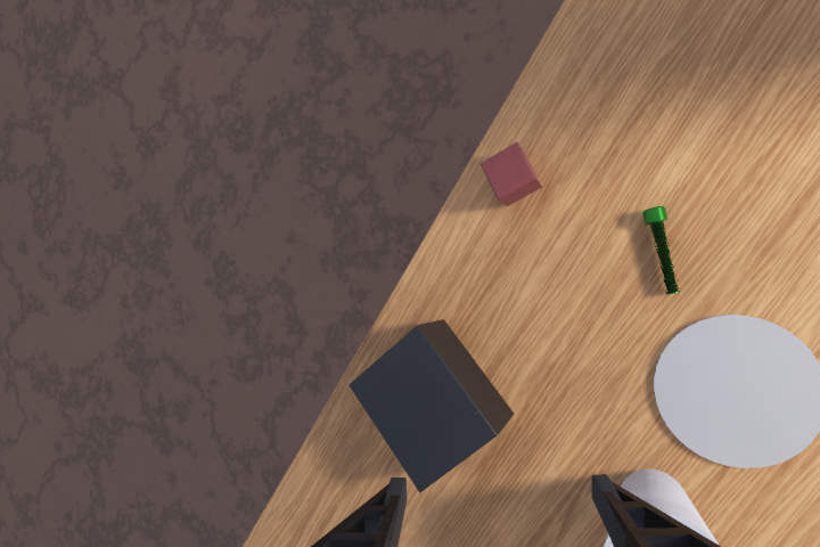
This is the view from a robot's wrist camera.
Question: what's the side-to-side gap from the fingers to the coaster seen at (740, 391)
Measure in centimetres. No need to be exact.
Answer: Right 18 centimetres

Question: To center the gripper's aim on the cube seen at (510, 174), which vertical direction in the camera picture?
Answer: Up

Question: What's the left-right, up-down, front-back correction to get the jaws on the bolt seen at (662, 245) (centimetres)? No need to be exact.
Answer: Right 13 centimetres; up 6 centimetres; forward 18 centimetres

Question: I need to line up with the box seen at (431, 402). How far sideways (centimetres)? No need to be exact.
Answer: Left 3 centimetres

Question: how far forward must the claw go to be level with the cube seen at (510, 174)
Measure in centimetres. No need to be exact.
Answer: Approx. 21 centimetres

